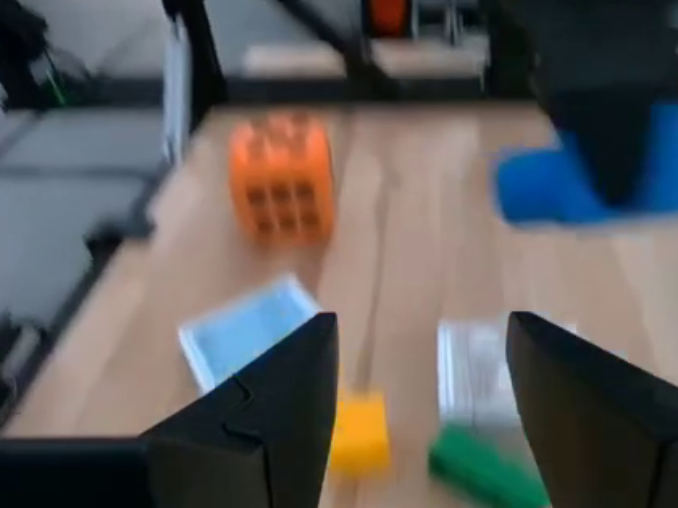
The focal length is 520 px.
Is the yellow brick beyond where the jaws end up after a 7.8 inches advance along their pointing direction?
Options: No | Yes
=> No
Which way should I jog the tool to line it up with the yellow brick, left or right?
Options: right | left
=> left
